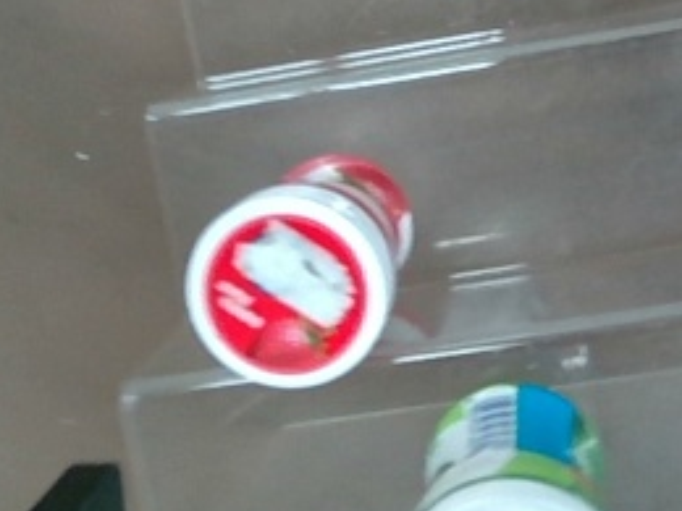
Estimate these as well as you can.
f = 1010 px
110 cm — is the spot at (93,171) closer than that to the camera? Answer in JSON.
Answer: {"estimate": true}
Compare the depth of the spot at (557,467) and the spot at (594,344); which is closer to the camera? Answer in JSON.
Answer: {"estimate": "spot at (557,467)"}
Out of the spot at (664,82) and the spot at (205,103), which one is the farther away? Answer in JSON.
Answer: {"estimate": "spot at (205,103)"}
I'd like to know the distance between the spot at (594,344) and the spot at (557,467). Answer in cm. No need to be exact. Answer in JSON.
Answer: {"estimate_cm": 6}
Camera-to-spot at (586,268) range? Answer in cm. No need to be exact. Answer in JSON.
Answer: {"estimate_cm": 41}
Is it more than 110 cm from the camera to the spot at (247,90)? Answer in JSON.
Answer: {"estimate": false}
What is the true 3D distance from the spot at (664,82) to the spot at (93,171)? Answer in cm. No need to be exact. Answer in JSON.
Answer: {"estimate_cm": 25}
